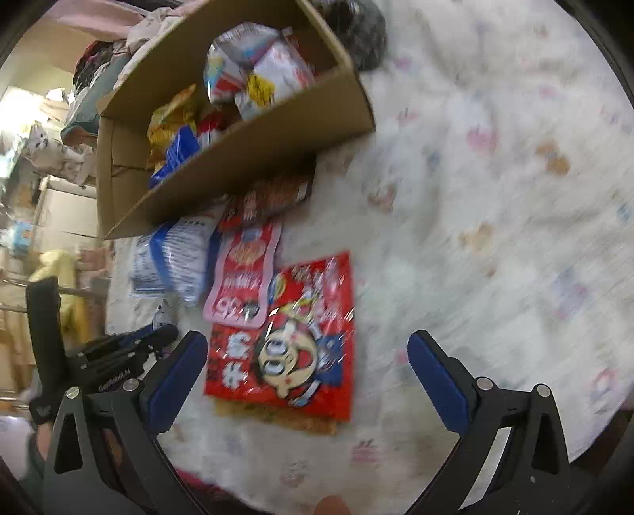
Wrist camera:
At what distance from the camera does the pink packet located at (243, 273) appear?
A) 0.088 metres
B) 0.186 metres
B
How far is the printed cloth located at (495, 197) from where the picture was taken?
A) 0.190 metres
B) 0.109 metres
B
Need depth of the dark red packet located at (274, 197) from the camera.
A) 0.182 metres
B) 0.290 metres
A
Let me know whether the point at (277, 248) is farther from the camera than 0.28 metres.
A) Yes
B) No
B
